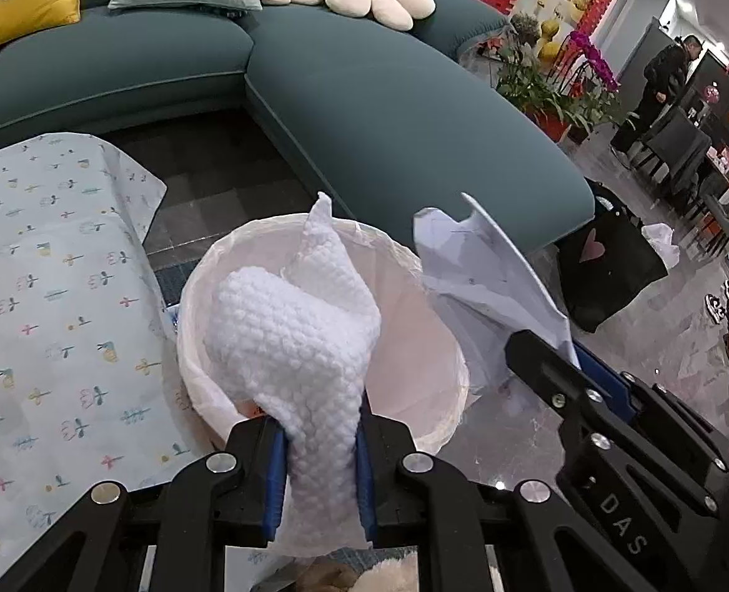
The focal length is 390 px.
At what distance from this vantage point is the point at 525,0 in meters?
1.472

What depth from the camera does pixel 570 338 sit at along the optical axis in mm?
144

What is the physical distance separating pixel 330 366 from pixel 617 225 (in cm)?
125.3

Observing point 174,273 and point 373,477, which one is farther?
point 174,273

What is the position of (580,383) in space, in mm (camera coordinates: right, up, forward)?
(81, -32, 125)

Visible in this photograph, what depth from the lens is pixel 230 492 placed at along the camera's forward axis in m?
0.070

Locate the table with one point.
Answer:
(66, 270)

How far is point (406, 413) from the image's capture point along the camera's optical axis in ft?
1.248

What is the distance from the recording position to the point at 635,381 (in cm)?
13.7

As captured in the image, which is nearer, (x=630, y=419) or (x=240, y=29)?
(x=630, y=419)

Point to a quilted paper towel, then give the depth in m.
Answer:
[294,345], 0.097 m

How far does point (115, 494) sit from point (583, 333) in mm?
1413

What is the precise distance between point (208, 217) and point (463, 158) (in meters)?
0.639

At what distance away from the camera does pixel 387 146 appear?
62.8 centimetres

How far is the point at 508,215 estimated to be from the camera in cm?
67.3

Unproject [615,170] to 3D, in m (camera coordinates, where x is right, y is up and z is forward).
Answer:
(2.245, 1.071, 2.732)

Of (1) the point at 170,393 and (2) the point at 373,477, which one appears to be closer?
(2) the point at 373,477

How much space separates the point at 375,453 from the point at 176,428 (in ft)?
0.705

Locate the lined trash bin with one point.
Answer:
[216,290]

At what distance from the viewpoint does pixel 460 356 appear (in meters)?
0.332
